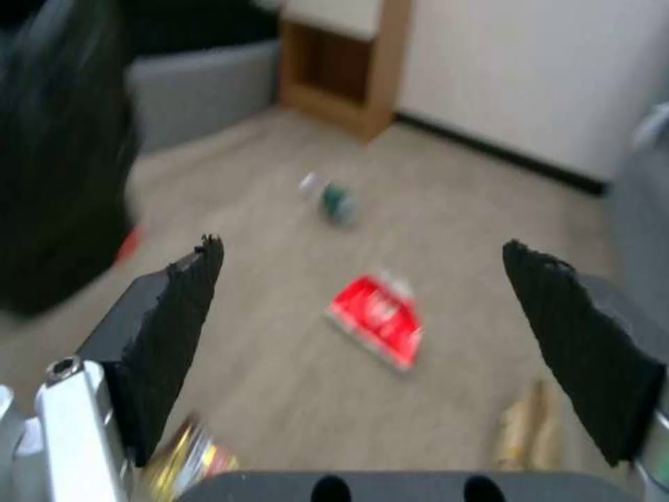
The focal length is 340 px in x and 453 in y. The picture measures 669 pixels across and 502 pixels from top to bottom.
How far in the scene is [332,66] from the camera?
1.488 meters

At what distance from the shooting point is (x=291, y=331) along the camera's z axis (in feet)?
1.928

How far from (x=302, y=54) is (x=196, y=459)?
4.149 feet

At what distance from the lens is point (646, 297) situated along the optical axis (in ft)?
2.235

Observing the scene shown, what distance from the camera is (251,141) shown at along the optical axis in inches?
44.19

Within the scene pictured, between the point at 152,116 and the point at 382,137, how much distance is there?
81.0 cm

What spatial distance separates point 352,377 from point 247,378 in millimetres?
163

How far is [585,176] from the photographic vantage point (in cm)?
123.0

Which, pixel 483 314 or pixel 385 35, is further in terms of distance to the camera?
pixel 385 35

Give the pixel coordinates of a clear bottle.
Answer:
[333, 198]

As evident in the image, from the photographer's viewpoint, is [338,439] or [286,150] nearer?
[338,439]

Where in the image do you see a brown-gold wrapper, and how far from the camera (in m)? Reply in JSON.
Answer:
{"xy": [188, 461], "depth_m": 0.406}

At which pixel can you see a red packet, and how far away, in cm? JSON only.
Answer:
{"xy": [375, 321], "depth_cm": 58.5}

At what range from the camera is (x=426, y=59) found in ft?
4.512

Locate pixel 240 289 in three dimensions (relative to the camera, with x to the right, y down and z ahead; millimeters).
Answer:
(-178, 53, 639)

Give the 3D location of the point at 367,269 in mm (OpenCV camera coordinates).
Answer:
(70, 28, 741)

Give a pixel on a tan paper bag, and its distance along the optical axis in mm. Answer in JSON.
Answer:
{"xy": [525, 425], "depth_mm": 466}

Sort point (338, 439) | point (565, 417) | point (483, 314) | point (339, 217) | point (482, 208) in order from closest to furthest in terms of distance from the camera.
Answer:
point (338, 439) < point (565, 417) < point (483, 314) < point (339, 217) < point (482, 208)

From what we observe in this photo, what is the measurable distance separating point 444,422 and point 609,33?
1.171 metres

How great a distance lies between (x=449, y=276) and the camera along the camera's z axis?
0.766 meters

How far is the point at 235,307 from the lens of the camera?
0.607 m
